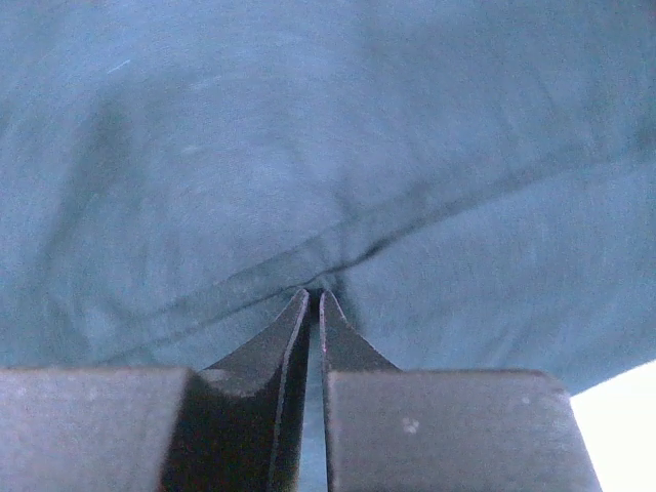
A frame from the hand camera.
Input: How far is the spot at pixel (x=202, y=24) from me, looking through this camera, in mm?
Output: Approx. 117 millimeters.
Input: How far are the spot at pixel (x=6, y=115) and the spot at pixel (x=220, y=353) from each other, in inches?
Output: Approx. 4 inches.
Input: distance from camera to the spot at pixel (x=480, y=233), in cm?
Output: Approx. 14 centimeters.
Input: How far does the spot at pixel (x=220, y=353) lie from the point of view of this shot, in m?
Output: Approx. 0.15 meters.
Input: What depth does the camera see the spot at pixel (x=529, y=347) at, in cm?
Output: Approx. 16 centimeters.
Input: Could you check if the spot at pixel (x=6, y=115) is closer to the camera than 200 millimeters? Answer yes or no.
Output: Yes.
